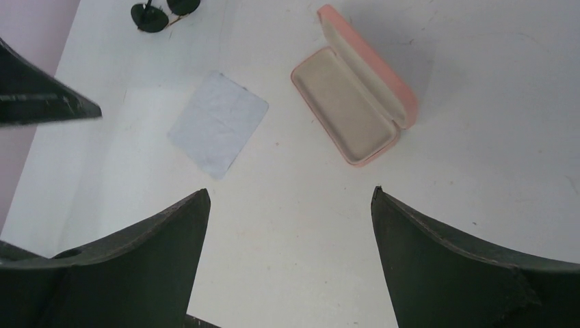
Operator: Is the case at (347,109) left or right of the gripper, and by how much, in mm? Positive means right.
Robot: 73
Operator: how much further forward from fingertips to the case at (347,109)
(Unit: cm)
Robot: 20.9
